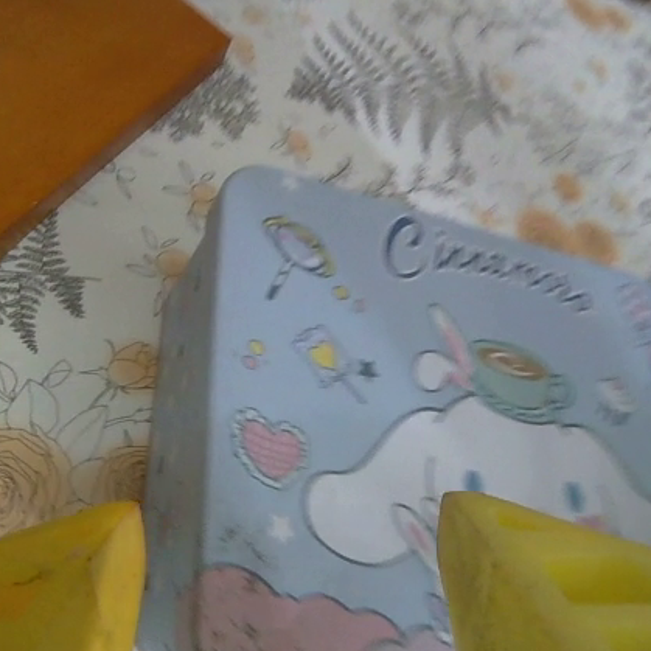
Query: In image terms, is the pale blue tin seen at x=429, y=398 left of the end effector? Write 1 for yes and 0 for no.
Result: 0
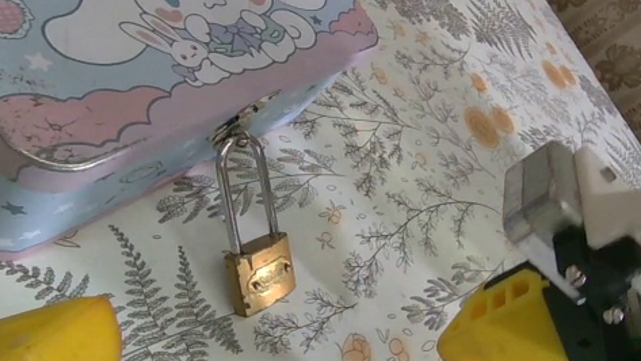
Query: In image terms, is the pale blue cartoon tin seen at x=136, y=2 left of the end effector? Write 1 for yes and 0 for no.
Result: 1
